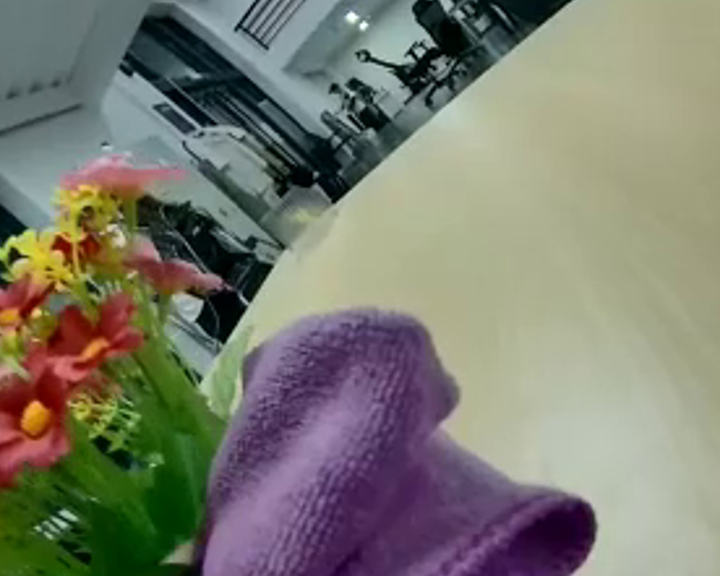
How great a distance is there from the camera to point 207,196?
8.351 feet

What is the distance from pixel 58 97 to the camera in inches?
98.02

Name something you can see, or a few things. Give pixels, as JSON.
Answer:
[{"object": "purple cloth", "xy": [337, 470]}]

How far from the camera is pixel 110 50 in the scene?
8.387 feet

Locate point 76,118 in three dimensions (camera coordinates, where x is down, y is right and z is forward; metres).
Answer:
(-1.489, -2.154, 2.615)

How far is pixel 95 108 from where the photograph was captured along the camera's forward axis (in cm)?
281.6

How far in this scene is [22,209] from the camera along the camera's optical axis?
6.353 feet

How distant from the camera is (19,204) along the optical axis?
75.22 inches

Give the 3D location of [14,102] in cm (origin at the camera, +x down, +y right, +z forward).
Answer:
(-149.4, -233.6, 209.9)

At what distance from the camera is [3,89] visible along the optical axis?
6.439ft

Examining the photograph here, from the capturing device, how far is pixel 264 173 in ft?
11.116

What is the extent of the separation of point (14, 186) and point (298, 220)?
2.274m
